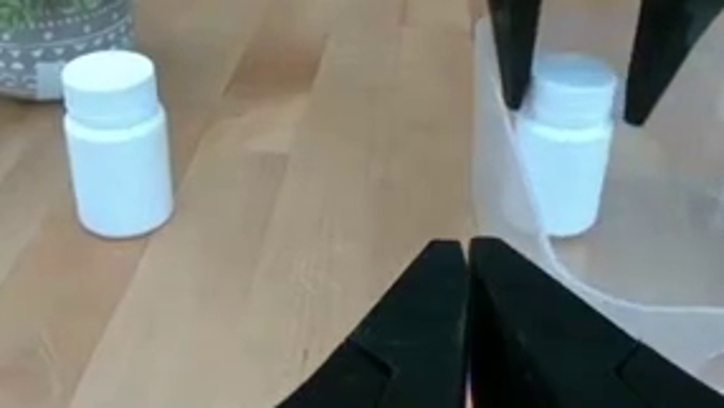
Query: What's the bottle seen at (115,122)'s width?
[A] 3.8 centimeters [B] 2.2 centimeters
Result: A
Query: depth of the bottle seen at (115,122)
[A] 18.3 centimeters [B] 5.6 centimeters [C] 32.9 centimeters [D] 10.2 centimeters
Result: C
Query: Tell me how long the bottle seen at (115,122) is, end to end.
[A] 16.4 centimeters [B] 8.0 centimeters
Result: B
